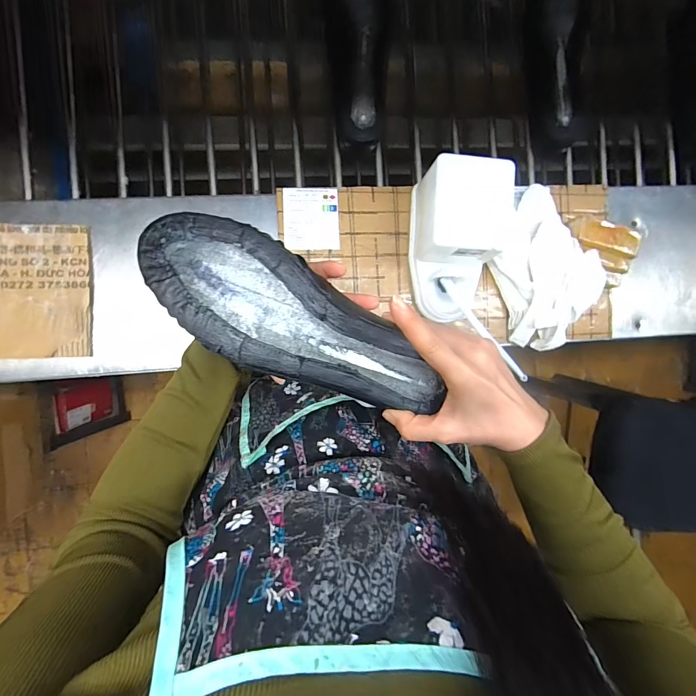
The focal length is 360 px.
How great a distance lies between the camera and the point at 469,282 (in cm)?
49.6

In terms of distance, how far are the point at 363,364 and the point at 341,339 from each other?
27 mm

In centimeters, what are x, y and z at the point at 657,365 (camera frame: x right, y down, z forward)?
(124.0, 7.1, 143.2)

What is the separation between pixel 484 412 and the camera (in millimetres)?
266

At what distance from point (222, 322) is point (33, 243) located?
15.61 inches

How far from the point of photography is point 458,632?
0.543ft

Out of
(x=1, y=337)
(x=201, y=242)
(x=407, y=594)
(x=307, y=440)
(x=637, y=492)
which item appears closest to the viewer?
(x=407, y=594)

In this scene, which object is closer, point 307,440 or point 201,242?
point 201,242

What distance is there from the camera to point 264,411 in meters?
0.38

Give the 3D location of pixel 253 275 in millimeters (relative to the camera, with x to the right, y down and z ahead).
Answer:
(-71, -55, 270)

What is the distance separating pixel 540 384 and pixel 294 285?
40.78 inches

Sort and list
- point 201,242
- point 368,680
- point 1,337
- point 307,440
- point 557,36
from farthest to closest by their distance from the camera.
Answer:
point 557,36 → point 1,337 → point 307,440 → point 201,242 → point 368,680

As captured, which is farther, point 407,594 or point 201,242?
point 201,242

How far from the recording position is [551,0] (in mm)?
530

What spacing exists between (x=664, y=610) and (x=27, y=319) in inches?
28.56

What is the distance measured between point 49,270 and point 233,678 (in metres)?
0.54

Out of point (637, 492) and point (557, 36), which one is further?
point (637, 492)

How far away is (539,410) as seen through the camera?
0.28 meters

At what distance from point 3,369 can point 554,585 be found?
2.111 ft

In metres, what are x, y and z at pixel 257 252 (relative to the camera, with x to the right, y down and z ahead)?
(-0.069, -0.072, 0.270)

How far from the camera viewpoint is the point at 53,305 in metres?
0.47

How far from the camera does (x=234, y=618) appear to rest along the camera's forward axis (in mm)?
151

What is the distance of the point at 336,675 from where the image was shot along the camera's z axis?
148 millimetres
